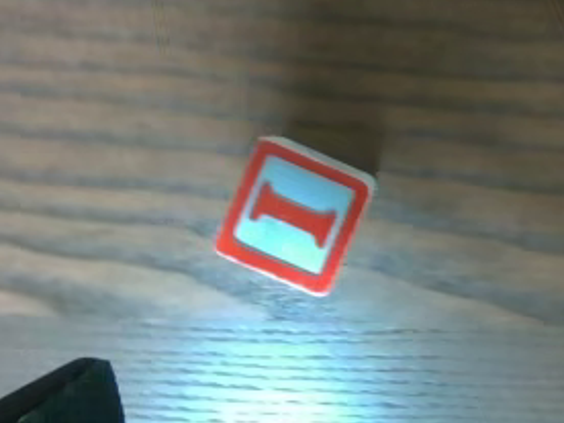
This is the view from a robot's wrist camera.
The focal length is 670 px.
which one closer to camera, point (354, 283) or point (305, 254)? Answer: Point (305, 254)
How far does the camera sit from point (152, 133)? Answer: 19.4 centimetres
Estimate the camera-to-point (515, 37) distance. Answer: 17.4 centimetres
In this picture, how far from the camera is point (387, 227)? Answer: 18.5 centimetres
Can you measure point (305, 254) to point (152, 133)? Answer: 6.3 centimetres
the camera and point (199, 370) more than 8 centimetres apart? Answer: Yes
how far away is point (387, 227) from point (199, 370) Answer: 6.6 centimetres
